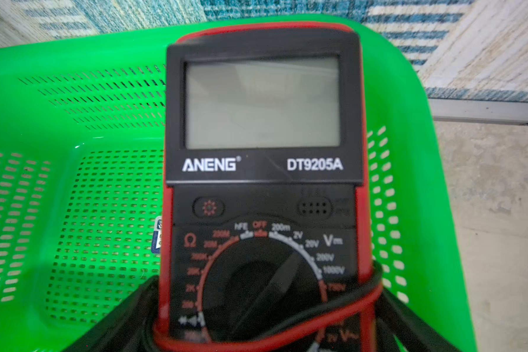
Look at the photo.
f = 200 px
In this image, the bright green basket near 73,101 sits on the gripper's left.
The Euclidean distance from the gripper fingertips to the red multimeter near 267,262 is 1.1 in.
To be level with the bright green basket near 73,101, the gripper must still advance 5.6 in.
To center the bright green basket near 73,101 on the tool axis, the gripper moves 7.4 in left and 2.4 in up.
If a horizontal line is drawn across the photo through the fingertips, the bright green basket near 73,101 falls above it.
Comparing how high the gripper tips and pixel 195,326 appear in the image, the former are higher.
